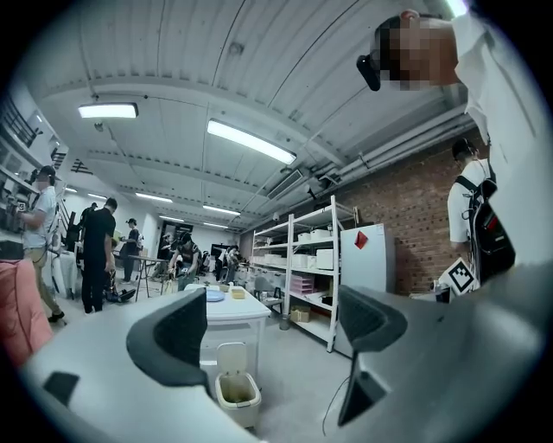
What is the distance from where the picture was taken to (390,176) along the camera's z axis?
5.120ft

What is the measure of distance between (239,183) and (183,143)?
157.3cm

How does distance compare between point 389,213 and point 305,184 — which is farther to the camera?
point 305,184

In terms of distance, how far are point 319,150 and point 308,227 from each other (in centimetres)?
166.1

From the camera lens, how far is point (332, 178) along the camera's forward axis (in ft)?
7.18

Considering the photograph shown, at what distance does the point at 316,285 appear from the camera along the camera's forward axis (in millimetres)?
2392

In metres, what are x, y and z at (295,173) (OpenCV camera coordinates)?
(0.371, -0.938, 2.366)

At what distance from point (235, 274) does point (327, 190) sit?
4.03 meters

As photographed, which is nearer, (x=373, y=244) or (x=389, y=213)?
(x=373, y=244)

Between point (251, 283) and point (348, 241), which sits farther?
point (251, 283)

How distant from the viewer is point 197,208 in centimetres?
467.5

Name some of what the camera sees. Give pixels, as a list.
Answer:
- bin (238, 394)

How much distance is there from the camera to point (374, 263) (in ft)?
3.68

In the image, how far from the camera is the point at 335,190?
2.50 m

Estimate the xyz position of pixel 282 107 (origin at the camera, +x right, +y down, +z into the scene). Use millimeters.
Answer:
(98, -1493, 1363)

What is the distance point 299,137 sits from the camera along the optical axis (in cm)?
159.4

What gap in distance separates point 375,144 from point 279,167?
1829 millimetres

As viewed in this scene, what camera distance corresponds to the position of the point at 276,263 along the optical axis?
2.80 meters
